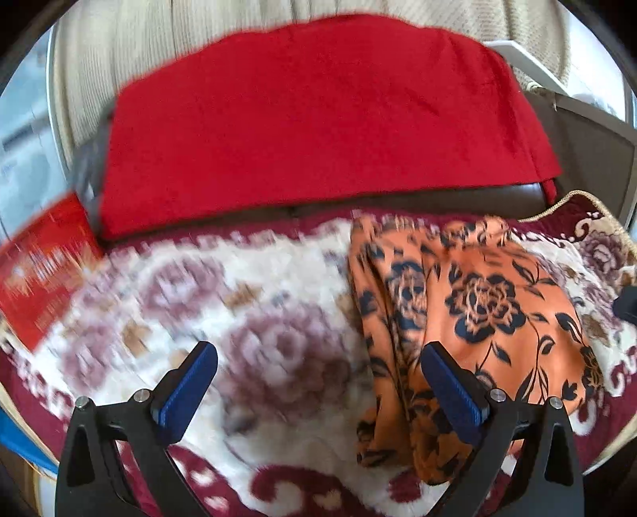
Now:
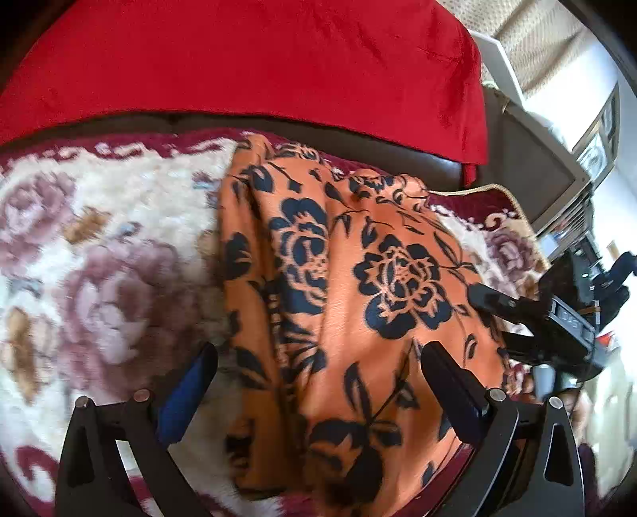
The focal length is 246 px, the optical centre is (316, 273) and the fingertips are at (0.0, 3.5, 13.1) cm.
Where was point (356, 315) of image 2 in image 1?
[449, 329]
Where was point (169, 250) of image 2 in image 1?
[316, 310]
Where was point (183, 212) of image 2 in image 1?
[322, 282]
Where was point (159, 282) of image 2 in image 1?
[311, 331]
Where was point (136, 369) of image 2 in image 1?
[295, 389]
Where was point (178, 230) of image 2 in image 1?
[320, 295]
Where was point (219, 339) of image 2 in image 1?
[358, 365]
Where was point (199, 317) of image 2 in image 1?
[343, 351]
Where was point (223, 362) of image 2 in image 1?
[360, 379]
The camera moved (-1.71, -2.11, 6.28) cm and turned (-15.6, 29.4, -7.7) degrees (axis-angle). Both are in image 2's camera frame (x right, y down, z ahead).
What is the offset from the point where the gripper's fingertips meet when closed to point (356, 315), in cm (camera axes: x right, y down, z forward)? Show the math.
Match in image 1: (449, 329)
Lens distortion: too large to triangulate
Depth ≈ 11.3 cm
Right of the camera = (x - centre x) · depth / focal length = (356 - 316) · 11.3 / 246 = 1.8 cm
Down from the camera = (y - centre y) · depth / focal length = (315 - 273) · 11.3 / 246 = 1.9 cm
Offset = (right, down, depth) - fingertips = (1.8, 1.9, 11.3) - (0.0, 3.5, 13.1) = (1.8, -1.6, -1.8) cm
Would the fingertips close on that exact spot? no
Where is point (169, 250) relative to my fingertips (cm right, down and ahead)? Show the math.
Match in image 1: (316, 310)
Lens distortion: too large to triangulate
Depth ≈ 16.0 cm
Right of the camera ≈ -11.0 cm
Down from the camera ≈ -1.7 cm
Offset = (right, down, depth) - fingertips = (-11.0, -1.7, 16.0) - (0.0, 3.5, 13.1) = (-11.0, -5.2, 2.9) cm
Would the fingertips close on that exact spot? no
